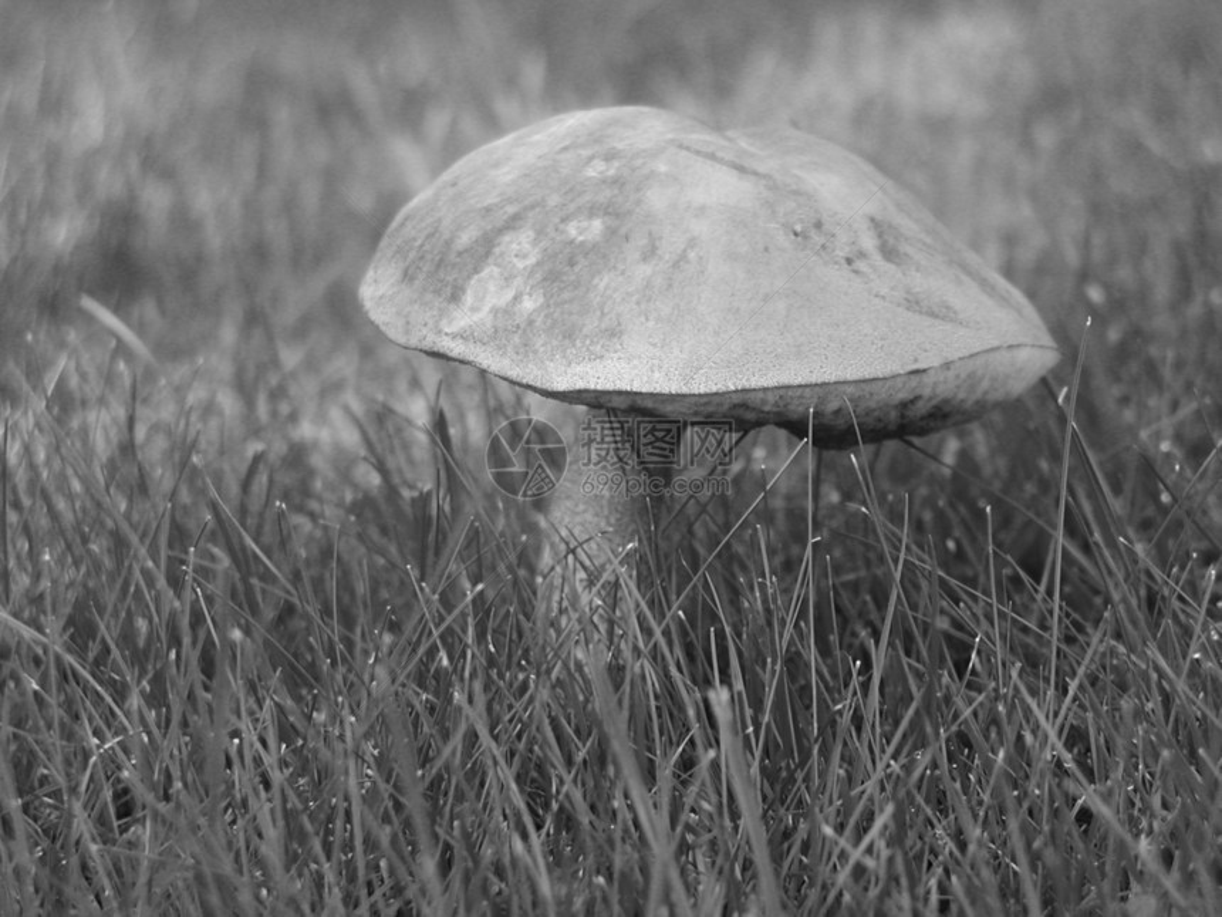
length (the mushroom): 4 in
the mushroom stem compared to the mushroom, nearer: the mushroom
